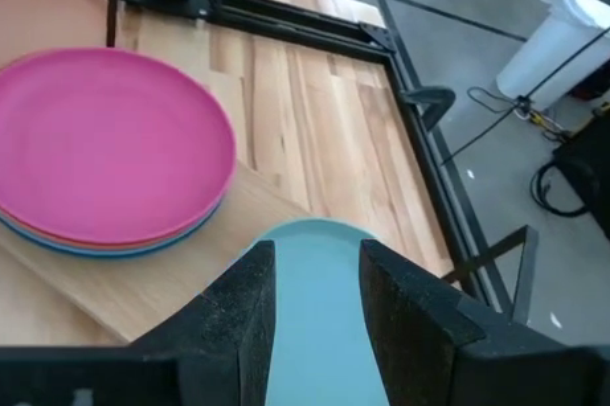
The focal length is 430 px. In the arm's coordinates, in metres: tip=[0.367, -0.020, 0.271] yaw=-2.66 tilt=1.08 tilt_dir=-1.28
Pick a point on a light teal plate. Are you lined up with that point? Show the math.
Light teal plate: at (311, 299)
Where the gripper would land if lowered straight down: below the picture
Error right in the picture ≈ 0.093 m
Error up in the picture ≈ 0.095 m
Picture right, in the arm's axes = (cos(yaw), sin(yaw)) = (cos(-2.66), sin(-2.66)) = (-0.886, -0.463)
Picture up, in the arm's axes = (-sin(yaw), cos(yaw)) = (0.463, -0.886)
Move = error right × picture right + error up × picture up = 0.093 × (-0.886, -0.463) + 0.095 × (0.463, -0.886) = (-0.038, -0.127) m
Target = tip + move = (0.367, -0.020) + (-0.038, -0.127) = (0.329, -0.147) m
Length of the move = √((-0.038)² + (-0.127)²) = 0.133 m
Lined up (within 0.02 m)? 0.133 ≥ 0.02, so no
